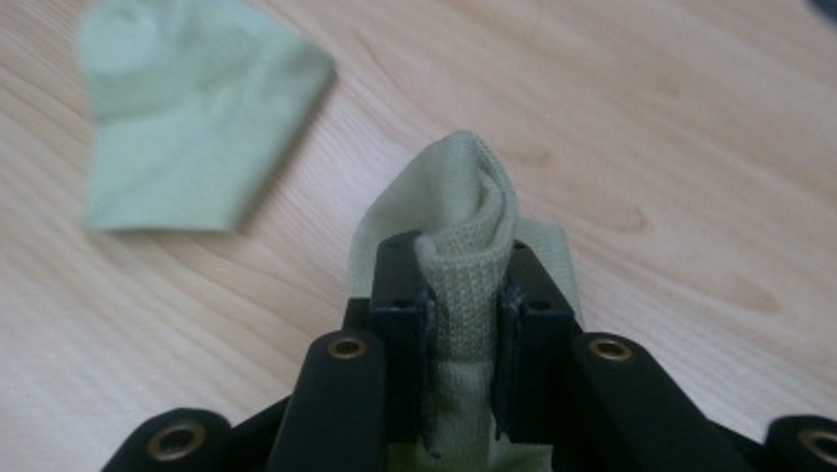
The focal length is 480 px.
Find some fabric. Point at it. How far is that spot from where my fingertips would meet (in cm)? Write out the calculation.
Where the fingertips would meet: pixel (439, 289), depth ≈ 11.2 cm
Fabric: pixel (204, 78), depth ≈ 19.2 cm
Forward = object depth − fingertip depth = 19.2 − 11.2 = 8.0 cm
Right of the fingertips ≈ -8.8 cm
Down from the fingertips ≈ -7.9 cm
Total distance = √(forward² + right² + down²) = √(8.0² + (-8.8)² + (-7.9)²) = 14.3 cm
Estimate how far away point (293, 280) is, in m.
0.163
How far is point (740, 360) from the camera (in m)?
0.158
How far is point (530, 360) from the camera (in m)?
0.079
